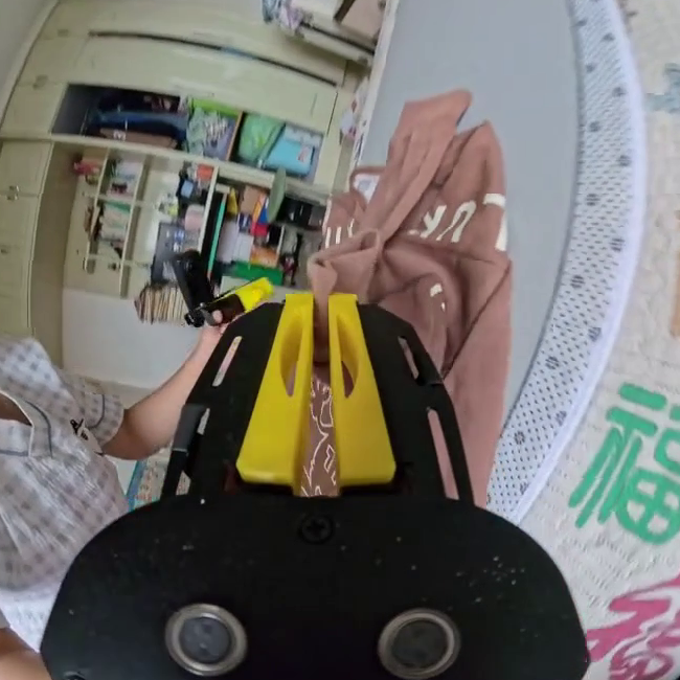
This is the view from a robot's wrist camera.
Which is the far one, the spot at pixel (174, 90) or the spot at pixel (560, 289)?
The spot at pixel (174, 90).
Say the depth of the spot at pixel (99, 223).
Approximately 188.5 cm.
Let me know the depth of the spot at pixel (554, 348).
Approximately 19.8 cm.
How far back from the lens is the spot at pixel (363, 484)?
Approximately 6.3 cm.
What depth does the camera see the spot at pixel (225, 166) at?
Approximately 172.2 cm.
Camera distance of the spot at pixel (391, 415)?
Approximately 7.4 cm.
